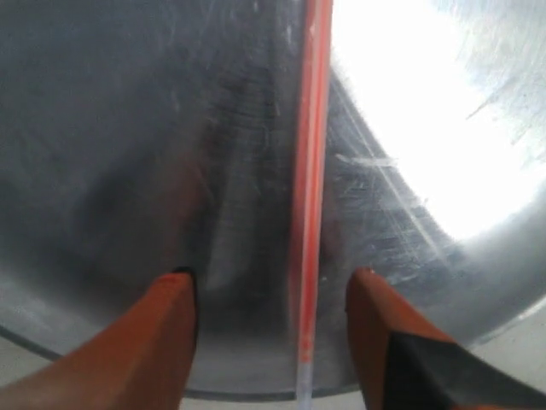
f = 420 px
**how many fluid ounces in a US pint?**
16 fluid ounces

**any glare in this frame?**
Yes, there's a strong bright reflection at the upper right.

**Estimate depth: the stick at (309, 196). Use a full sentence.**
The camera sees the stick at (309, 196) at a depth of 135 millimeters.

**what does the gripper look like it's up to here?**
lining up to grasp something thin

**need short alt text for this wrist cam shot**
Gripper fingers near a thin red stick-like object on a dark shiny surface

